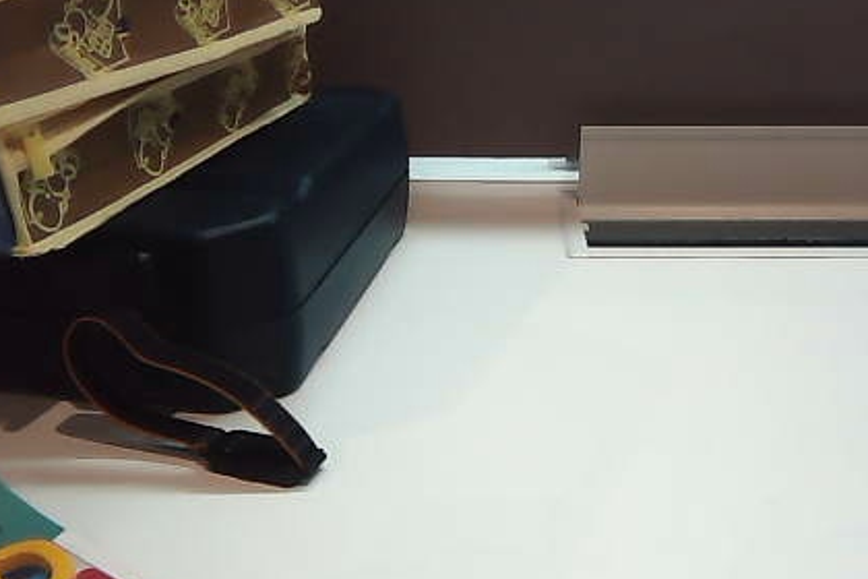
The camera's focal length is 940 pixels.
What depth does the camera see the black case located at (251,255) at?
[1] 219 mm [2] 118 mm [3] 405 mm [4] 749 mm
3
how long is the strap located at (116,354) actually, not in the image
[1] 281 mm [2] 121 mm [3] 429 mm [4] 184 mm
2
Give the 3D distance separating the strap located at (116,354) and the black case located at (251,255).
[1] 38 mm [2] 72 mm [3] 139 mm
2
